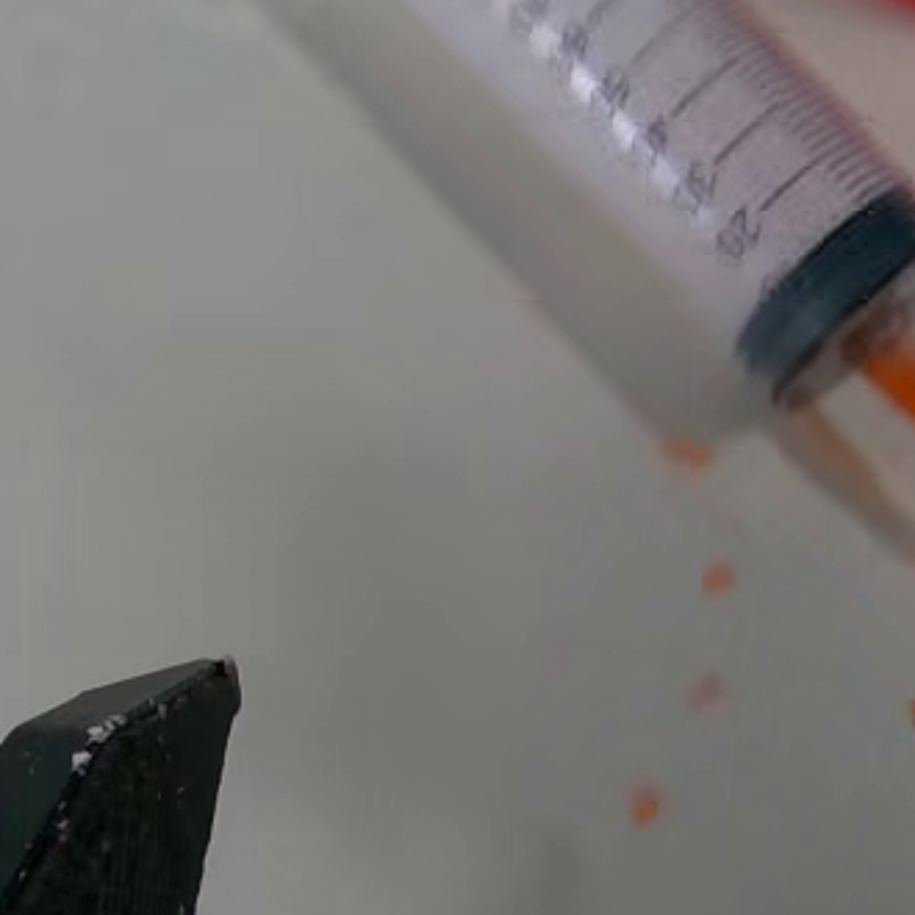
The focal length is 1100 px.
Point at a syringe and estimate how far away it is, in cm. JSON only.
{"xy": [619, 90], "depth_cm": 16.5}
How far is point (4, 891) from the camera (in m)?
0.06
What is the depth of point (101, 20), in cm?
18.7
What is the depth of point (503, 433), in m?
0.17
